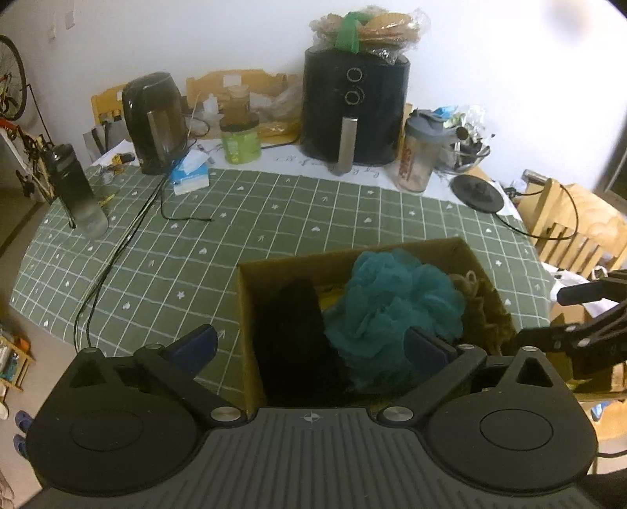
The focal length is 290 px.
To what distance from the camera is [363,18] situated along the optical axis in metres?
0.400

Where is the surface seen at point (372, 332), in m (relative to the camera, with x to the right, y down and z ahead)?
(0.045, 0.053, 0.206)

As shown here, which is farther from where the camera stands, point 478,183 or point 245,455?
point 478,183

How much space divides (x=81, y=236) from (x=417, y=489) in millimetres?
727

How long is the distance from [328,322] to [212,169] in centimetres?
56.3

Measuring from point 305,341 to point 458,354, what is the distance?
0.521 ft

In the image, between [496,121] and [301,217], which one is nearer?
[301,217]

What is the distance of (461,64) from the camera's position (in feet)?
2.178

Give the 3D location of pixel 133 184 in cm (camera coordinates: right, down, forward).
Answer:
(-45.7, -19.5, 63.5)

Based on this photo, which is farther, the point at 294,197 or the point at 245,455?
the point at 294,197

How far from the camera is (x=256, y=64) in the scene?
2.718ft

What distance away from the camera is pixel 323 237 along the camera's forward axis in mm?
519

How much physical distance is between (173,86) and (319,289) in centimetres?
61.8

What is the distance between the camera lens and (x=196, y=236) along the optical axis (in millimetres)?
514

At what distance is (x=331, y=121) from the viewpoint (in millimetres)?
582

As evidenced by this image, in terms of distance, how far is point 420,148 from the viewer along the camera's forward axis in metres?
0.514

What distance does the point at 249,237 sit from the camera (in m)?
0.515

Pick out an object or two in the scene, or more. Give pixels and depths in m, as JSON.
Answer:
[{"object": "green checked tablecloth", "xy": [176, 243], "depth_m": 0.503}, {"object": "cardboard box", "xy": [245, 313], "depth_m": 0.246}]
